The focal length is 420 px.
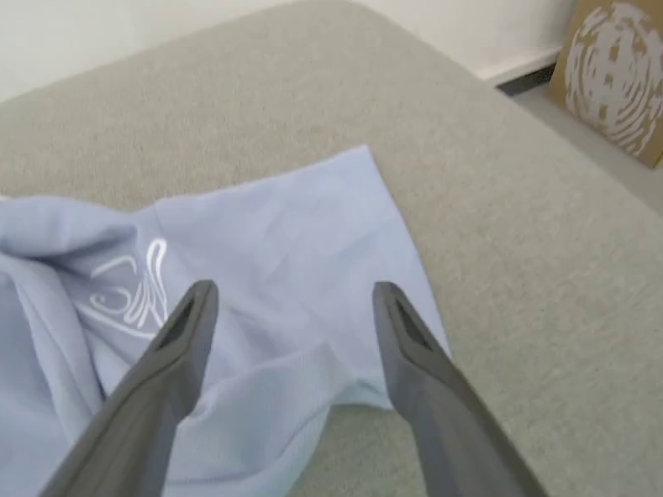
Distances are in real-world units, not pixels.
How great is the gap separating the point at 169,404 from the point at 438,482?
49 millimetres

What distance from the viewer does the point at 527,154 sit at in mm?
260

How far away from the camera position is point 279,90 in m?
0.311

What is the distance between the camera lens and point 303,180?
24.1cm

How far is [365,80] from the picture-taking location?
0.314m

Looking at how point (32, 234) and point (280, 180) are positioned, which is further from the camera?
point (280, 180)

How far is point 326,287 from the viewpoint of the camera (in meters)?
0.201

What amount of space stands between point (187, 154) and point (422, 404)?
237 mm

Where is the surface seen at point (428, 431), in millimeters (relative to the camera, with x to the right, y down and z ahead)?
(17, 33, 76)

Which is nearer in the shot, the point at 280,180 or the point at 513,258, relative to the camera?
the point at 513,258

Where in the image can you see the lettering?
[129,292]

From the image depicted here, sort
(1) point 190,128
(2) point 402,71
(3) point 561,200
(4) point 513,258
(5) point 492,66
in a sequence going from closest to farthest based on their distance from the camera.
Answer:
(4) point 513,258 → (3) point 561,200 → (1) point 190,128 → (2) point 402,71 → (5) point 492,66

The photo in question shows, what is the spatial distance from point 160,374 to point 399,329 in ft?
0.166

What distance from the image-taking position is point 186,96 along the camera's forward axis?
1.031 ft

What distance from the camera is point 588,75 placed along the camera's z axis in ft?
2.405

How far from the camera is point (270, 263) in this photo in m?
0.209

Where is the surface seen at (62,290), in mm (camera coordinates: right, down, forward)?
(-106, 17, 155)

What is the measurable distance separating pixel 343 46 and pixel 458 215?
207 mm
